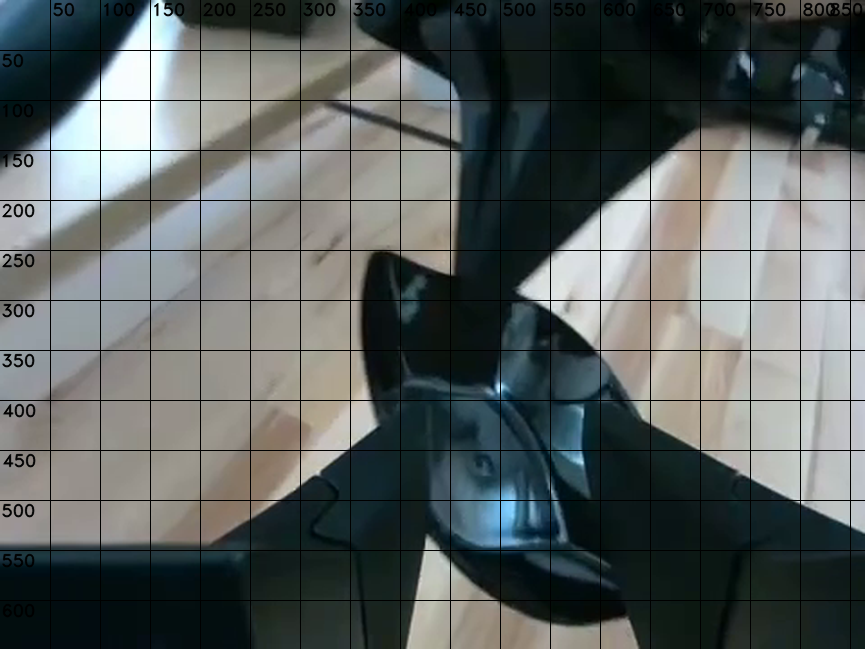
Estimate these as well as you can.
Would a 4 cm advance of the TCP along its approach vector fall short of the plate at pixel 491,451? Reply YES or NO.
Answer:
NO
